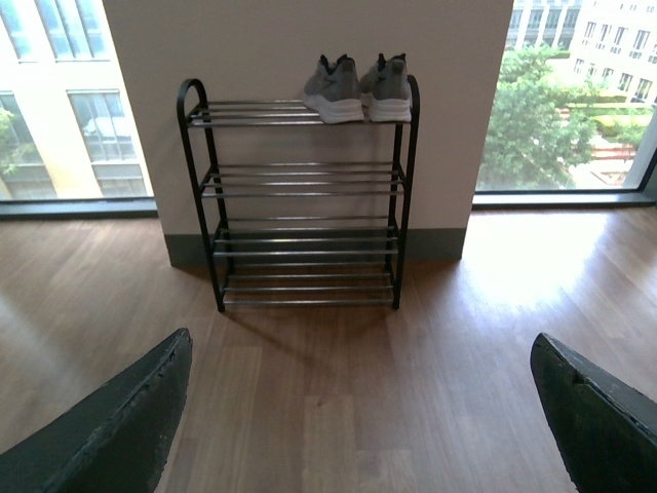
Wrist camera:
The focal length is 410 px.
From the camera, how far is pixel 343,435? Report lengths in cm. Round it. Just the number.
78
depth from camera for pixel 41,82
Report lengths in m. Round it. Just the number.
1.31
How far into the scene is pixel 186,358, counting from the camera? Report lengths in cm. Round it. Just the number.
9
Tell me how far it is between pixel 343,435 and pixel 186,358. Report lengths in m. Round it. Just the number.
0.77
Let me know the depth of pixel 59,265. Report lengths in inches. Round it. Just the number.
49
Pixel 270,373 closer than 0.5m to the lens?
No.
